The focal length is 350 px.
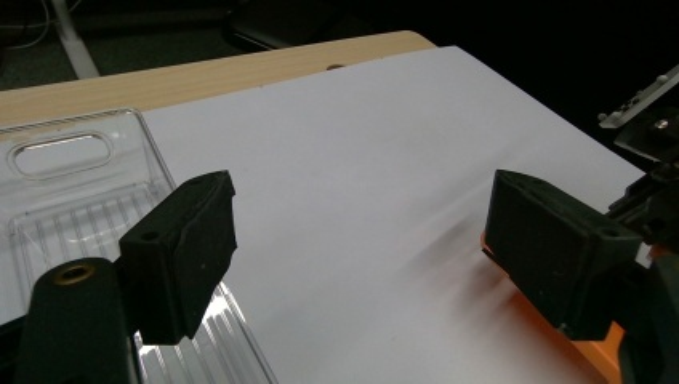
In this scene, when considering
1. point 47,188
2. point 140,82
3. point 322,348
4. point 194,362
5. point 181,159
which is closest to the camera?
point 194,362

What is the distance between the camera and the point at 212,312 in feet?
0.76

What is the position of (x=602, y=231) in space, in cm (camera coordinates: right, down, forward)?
(5.3, 0.8, 6.9)

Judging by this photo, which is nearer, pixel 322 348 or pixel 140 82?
pixel 322 348

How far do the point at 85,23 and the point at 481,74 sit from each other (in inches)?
66.23

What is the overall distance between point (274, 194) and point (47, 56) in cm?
150.3

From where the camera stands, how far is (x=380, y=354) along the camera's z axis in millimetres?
240

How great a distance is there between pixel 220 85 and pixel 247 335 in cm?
34.2

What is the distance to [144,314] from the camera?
0.07 metres

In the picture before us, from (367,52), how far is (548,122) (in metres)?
0.30

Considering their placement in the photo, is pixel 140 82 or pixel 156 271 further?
pixel 140 82

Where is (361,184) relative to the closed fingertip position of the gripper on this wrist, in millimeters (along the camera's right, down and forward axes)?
(12, -10, 229)

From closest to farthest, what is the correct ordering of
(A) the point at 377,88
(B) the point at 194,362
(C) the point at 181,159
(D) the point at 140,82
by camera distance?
(B) the point at 194,362
(C) the point at 181,159
(D) the point at 140,82
(A) the point at 377,88

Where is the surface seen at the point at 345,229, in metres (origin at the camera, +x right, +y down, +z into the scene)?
(0.005, 0.032, 0.301)

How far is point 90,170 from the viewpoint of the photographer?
26.6cm

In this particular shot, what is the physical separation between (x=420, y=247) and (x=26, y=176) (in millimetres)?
307

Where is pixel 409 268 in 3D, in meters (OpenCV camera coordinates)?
(0.059, 0.063, 0.292)

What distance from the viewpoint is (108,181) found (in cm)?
27.1

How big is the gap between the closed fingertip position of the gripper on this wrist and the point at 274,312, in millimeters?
163

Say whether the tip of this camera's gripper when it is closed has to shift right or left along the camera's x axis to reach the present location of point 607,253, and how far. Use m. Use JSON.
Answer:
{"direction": "right", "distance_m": 0.043}

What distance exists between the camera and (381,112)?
42.7 centimetres

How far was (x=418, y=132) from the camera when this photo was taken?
41.8cm

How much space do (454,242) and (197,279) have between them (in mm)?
279

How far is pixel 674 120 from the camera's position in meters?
0.22

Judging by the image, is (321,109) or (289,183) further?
(321,109)

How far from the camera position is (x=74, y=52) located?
1299 mm

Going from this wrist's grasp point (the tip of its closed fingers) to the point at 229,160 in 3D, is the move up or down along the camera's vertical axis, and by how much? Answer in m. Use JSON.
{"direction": "up", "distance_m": 0.031}
